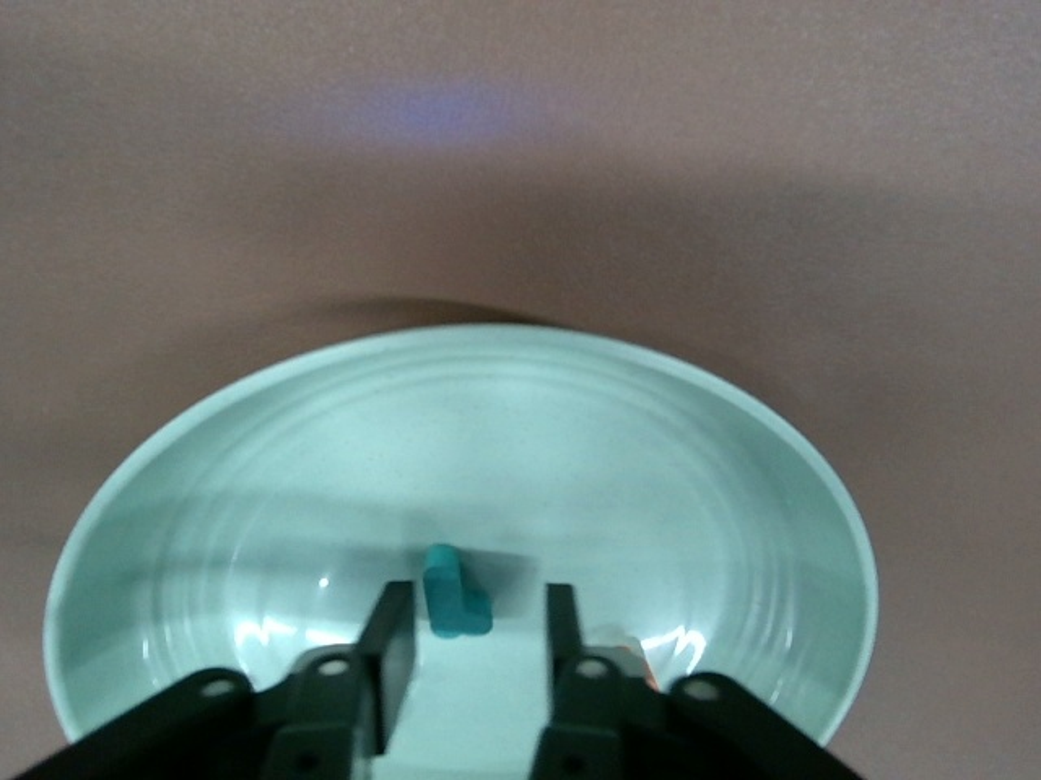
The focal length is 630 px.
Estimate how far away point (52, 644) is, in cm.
13.4
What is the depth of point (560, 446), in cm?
15.1
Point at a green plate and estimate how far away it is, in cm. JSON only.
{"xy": [765, 486], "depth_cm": 15.1}
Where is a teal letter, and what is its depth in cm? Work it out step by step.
Pixel: (452, 593)
Opposite edges: (448, 544), (464, 635)
Apparent size = √((464 - 448)² + (635 - 544)²) = 92 px
Real size ≈ 2.3 cm
Distance = focal length × real size / apparent size = 630 × 2.3 / 92 = 15.8 cm
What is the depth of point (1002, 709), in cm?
21.9
